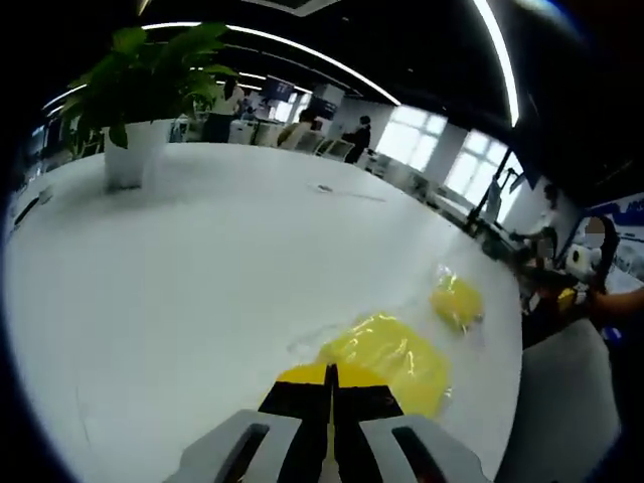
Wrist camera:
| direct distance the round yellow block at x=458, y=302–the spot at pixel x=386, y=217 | 12.8 inches |
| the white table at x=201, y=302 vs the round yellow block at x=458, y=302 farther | the round yellow block |
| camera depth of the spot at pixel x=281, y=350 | 5.9 inches |
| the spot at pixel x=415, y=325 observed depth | 8.9 inches |
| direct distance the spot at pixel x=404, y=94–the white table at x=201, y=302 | 210.1 inches |
